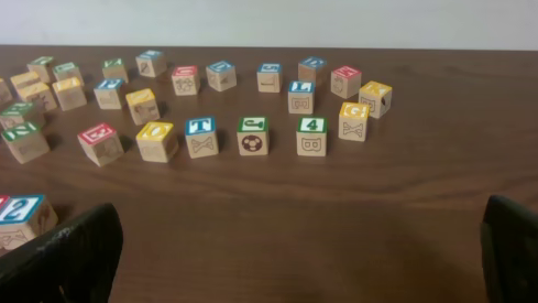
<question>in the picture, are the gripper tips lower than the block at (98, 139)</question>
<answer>yes</answer>
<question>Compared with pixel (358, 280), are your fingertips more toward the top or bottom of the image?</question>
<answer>top</answer>
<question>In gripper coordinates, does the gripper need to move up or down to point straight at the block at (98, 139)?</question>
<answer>down</answer>
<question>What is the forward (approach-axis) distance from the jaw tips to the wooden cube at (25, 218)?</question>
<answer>~5.4 inches</answer>
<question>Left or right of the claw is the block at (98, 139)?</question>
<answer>left</answer>
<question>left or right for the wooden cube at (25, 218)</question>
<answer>left</answer>
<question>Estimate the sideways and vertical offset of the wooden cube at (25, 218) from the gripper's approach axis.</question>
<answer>8.2 inches to the left, then 4.8 inches down</answer>
